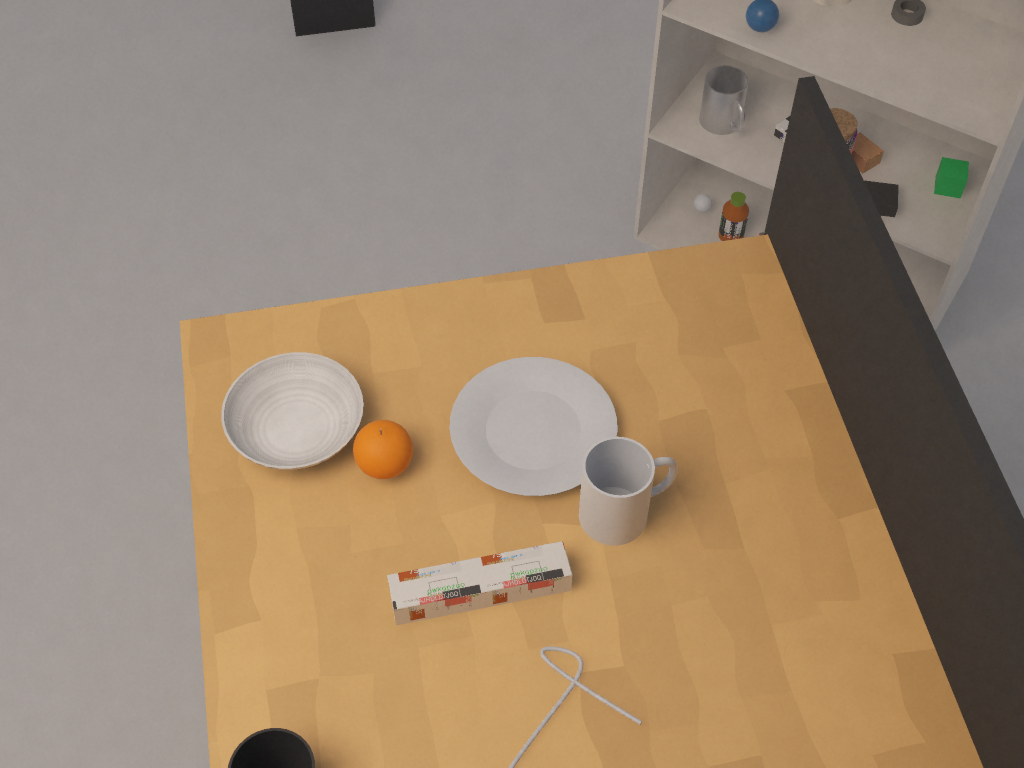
the mug located at (x=619, y=477) depth from viewpoint (centimeters):
163
the plate located at (x=530, y=424) depth from viewpoint (centimeters):
170
the bowl located at (x=292, y=410) depth from viewpoint (centimeters):
172
